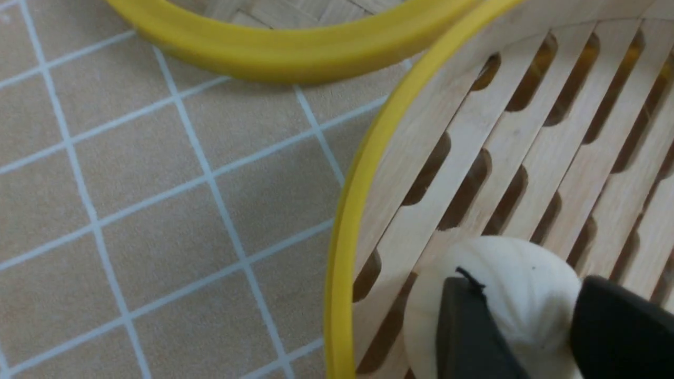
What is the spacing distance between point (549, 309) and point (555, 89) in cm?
9.7

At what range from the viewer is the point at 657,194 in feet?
0.552

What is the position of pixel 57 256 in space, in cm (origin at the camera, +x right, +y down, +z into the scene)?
(-11.2, 2.4, 19.0)

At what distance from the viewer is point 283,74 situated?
198mm

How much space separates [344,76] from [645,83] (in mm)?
115

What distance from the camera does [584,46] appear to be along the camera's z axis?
0.597 feet

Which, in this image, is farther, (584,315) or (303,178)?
(303,178)

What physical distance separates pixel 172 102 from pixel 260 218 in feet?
0.216

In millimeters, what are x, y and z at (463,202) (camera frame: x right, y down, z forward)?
(44, 2, 169)

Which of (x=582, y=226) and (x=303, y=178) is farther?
(x=303, y=178)

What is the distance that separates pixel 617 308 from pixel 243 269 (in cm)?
13.0

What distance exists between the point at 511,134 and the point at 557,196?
2.7cm

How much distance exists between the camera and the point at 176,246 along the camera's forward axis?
0.190 metres

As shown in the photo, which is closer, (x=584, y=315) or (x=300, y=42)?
(x=584, y=315)

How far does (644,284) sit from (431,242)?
7.2 cm

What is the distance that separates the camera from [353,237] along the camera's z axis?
0.130 meters

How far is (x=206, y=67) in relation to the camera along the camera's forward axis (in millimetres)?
207

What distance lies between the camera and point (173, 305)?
0.184 metres

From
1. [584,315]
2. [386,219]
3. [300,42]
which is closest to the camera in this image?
[584,315]

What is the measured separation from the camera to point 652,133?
0.572 feet

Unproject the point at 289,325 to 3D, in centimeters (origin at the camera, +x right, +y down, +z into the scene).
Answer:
(-1.9, 4.9, 18.1)

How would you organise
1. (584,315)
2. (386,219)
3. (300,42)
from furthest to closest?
(300,42)
(386,219)
(584,315)

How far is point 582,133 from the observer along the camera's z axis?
0.174m
